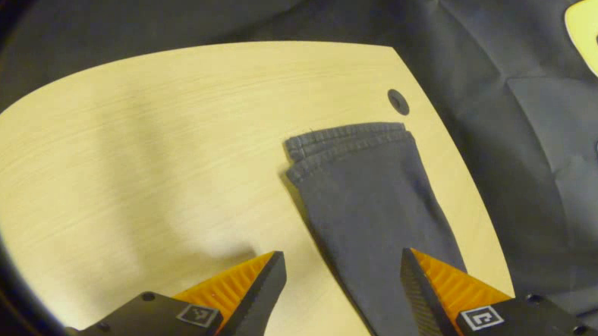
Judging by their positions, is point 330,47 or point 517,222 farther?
point 517,222

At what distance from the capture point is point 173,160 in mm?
191

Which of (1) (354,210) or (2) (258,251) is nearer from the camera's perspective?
(2) (258,251)

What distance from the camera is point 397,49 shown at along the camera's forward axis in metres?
0.710

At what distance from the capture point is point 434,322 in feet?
0.205

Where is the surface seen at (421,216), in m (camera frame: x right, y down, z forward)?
(0.179, 0.086, 0.319)

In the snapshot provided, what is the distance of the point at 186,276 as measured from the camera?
0.521 ft

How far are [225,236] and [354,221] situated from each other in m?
0.144

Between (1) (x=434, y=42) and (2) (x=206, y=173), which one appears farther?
(1) (x=434, y=42)

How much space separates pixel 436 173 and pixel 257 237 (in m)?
0.366

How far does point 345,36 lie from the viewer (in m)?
0.864

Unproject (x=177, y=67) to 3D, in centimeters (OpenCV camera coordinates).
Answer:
(-13.9, -11.8, 22.0)

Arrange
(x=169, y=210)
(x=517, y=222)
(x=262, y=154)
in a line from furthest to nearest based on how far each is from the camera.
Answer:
(x=517, y=222), (x=262, y=154), (x=169, y=210)

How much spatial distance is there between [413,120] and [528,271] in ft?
2.639

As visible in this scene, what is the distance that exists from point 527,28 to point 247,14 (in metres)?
0.993

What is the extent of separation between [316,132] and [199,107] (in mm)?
136

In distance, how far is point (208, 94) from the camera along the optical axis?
0.755 ft

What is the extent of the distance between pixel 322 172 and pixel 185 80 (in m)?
0.189

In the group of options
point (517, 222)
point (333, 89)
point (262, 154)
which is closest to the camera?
point (262, 154)

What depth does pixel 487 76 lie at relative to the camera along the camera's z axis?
0.493 meters

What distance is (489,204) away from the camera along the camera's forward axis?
22.95 inches

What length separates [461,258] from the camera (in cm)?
31.5

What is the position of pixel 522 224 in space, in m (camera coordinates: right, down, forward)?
(0.690, 0.231, 0.499)
